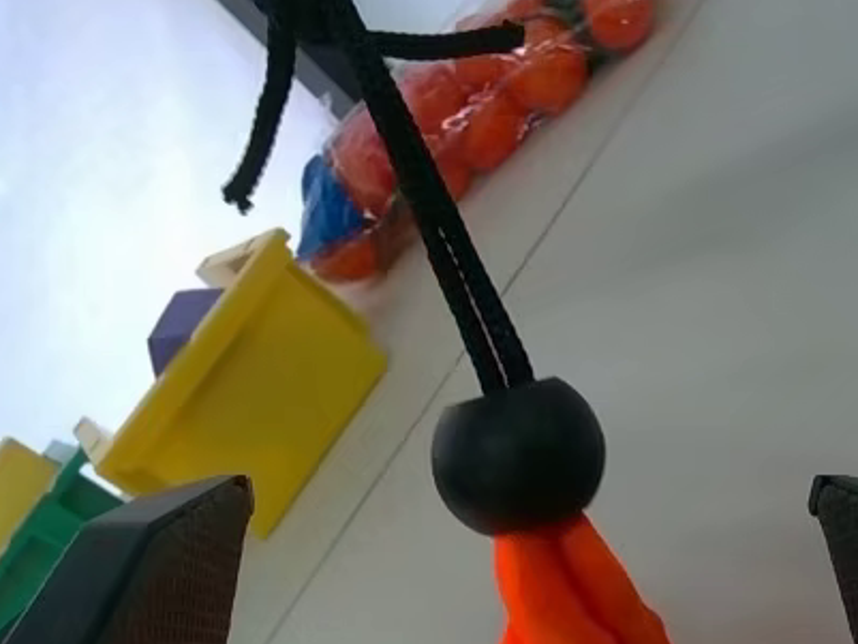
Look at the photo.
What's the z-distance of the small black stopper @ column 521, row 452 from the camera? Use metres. 0.095 m
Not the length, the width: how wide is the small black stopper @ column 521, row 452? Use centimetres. 2.0 cm
